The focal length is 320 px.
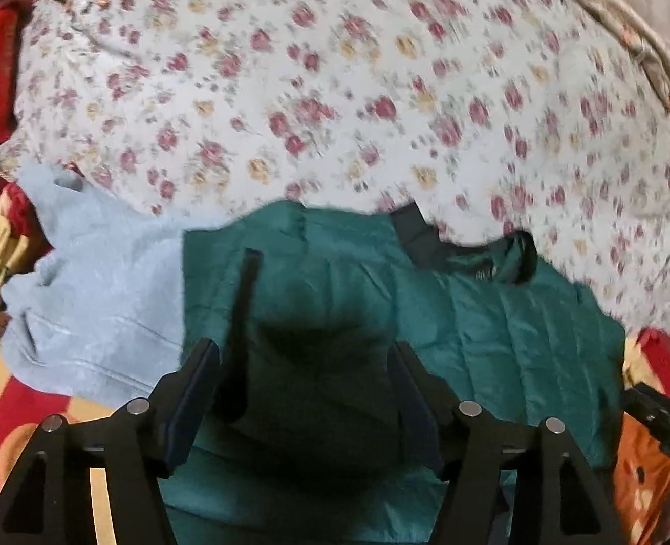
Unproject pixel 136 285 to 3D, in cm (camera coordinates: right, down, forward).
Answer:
(-16.8, 1.1, 23.1)

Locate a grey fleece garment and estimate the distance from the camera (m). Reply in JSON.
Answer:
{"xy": [96, 293], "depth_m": 0.238}

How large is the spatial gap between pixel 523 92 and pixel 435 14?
137mm

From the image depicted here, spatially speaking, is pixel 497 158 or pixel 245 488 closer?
pixel 245 488

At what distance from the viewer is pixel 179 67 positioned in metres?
0.30

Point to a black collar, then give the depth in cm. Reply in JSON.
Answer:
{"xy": [424, 237], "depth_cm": 27.6}

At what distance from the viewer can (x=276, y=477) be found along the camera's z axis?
16.1 centimetres

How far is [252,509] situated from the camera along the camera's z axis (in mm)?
142

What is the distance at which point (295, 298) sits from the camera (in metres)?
0.21

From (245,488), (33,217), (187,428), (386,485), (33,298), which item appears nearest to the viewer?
(187,428)

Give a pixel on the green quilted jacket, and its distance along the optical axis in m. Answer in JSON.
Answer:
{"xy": [500, 323], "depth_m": 0.216}

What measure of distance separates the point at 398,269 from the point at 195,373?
175 millimetres

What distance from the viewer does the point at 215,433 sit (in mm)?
167

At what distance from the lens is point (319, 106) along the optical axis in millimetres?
298

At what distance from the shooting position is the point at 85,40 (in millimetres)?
261

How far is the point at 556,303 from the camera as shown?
0.849ft

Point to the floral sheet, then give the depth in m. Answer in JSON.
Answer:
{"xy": [331, 89], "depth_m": 0.293}

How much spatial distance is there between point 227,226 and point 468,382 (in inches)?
8.61

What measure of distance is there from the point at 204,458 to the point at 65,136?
43.4 centimetres

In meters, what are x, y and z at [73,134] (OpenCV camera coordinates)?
(-0.343, -0.188, 0.283)

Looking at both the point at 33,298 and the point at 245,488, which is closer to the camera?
the point at 245,488
